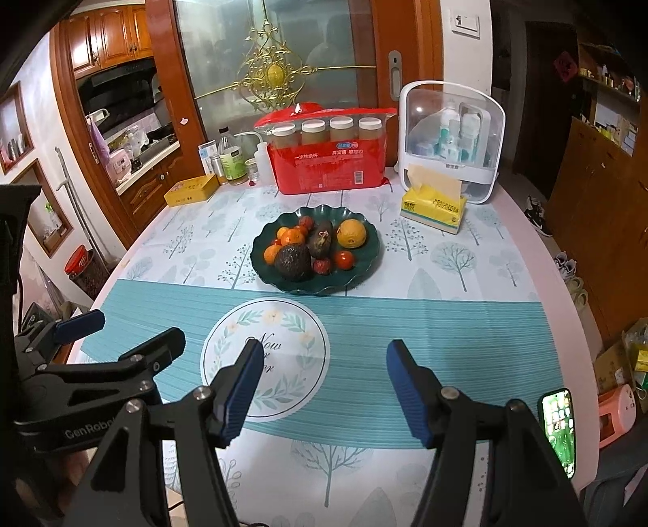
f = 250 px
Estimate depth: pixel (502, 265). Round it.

The camera is 41 cm from pixel (502, 265).

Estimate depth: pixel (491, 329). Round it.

The camera is 33 cm from pixel (491, 329).

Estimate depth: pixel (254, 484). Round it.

The camera is 22 cm from pixel (254, 484).

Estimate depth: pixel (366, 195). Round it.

The camera is 60 cm from pixel (366, 195).

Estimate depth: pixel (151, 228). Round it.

The camera is 65 cm from pixel (151, 228).

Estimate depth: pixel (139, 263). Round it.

The camera is 53 cm from pixel (139, 263).

